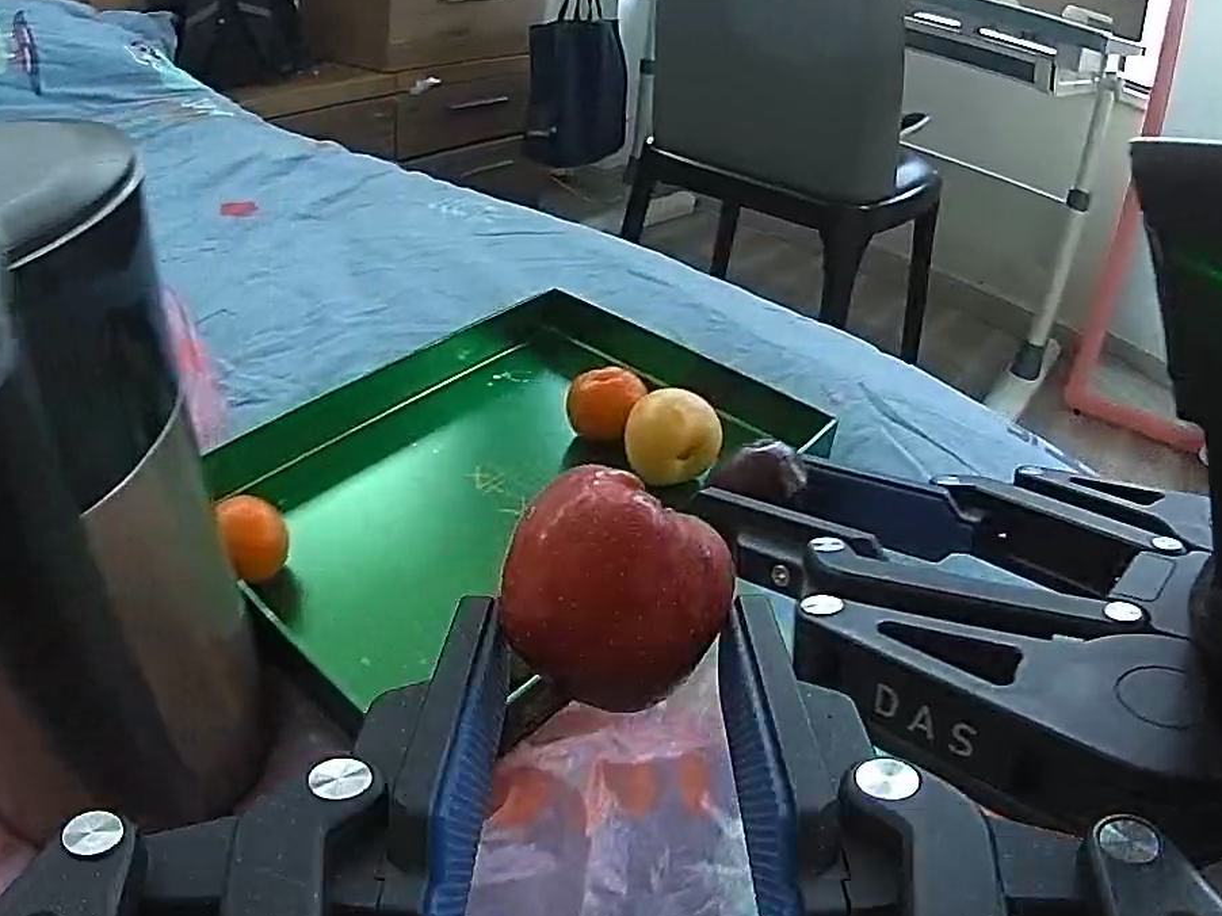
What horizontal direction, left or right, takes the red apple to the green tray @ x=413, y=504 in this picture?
Left.
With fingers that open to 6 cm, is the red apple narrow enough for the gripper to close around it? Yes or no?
Yes.
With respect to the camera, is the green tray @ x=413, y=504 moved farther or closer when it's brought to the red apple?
Closer.
